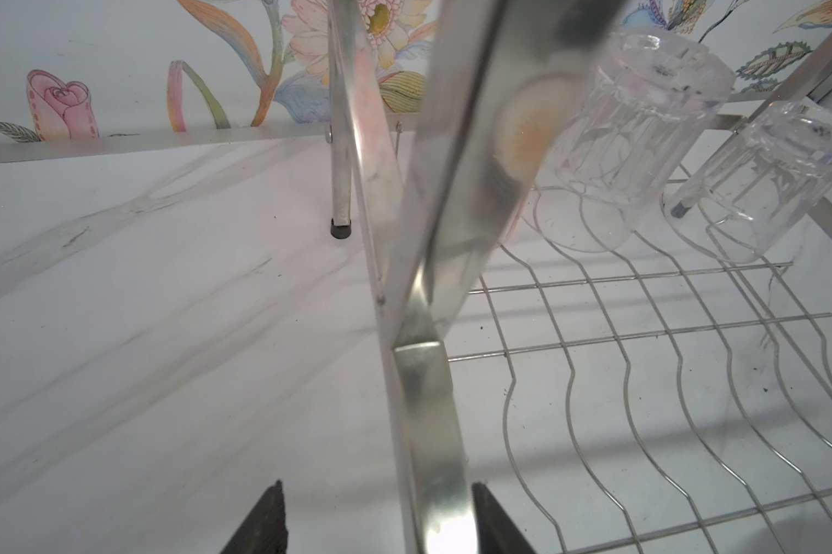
Left of the end effector or right of it, where's the dish rack near (691, 496)?
Right, as far as I can tell.
What forward distance along the tool axis separates the fingertips from the dish rack near (691, 496)?
I'd say 8.1 centimeters.
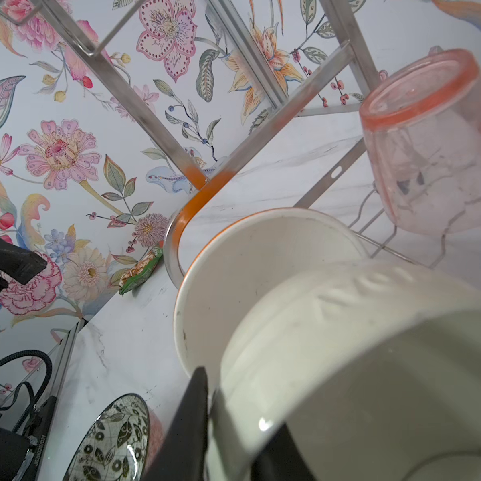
Left of the end effector or right of it, where's the patterned bowl near (122, 439)?
Left, as far as I can tell.
What forward distance along the tool axis separates the fingertips from the patterned bowl near (122, 439)?
I'd say 9.3 centimeters.
